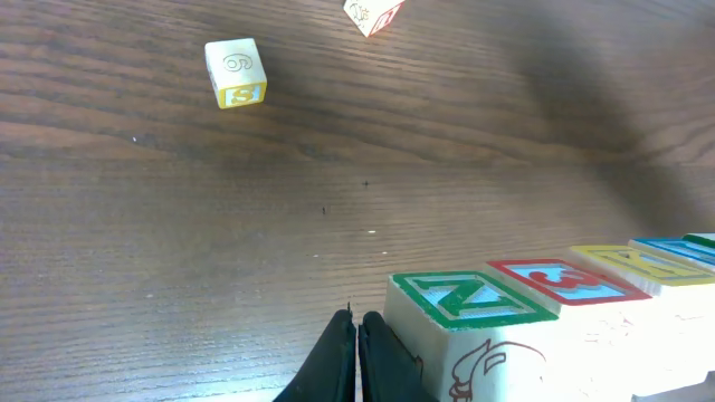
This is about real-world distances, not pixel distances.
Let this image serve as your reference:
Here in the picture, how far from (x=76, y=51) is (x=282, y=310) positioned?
0.668 ft

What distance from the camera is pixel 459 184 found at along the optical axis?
0.30 metres

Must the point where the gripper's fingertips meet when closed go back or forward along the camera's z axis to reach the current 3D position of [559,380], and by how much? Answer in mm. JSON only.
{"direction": "back", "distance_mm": 18}

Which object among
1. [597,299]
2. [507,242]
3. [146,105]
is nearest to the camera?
[597,299]

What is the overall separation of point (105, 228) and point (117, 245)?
0.01 metres

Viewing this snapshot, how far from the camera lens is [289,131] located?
256 millimetres

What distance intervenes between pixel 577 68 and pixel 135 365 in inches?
17.94

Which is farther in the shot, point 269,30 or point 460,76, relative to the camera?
point 460,76

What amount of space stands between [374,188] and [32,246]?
0.21m

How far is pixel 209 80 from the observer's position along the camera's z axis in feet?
0.80

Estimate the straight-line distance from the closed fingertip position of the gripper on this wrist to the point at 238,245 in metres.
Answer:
0.16

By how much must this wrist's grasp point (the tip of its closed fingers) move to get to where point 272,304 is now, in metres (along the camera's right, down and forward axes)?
(-0.055, 0.031, 0.135)

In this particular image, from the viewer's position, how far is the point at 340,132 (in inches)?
10.61

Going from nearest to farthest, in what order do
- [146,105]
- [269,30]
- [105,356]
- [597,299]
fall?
[597,299] → [105,356] → [146,105] → [269,30]

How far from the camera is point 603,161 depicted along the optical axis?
1.188 feet

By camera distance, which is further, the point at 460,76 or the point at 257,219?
the point at 460,76

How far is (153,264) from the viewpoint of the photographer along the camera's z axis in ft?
0.70

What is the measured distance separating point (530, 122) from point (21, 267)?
385 mm

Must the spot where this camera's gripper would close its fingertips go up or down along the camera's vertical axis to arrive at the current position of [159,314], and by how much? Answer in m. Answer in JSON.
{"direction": "down", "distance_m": 0.032}

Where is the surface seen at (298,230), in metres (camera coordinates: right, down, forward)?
(-0.041, 0.019, 0.245)

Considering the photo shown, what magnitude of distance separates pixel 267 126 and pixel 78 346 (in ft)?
0.55

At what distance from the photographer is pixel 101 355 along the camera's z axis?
0.20m

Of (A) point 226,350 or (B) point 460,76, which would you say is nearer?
(A) point 226,350

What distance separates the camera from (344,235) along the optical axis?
0.839 ft

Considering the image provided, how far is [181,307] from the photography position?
213 millimetres

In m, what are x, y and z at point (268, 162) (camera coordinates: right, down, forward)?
(-0.062, -0.027, 0.247)

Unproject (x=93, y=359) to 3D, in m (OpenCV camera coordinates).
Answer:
(-0.145, 0.085, 0.195)
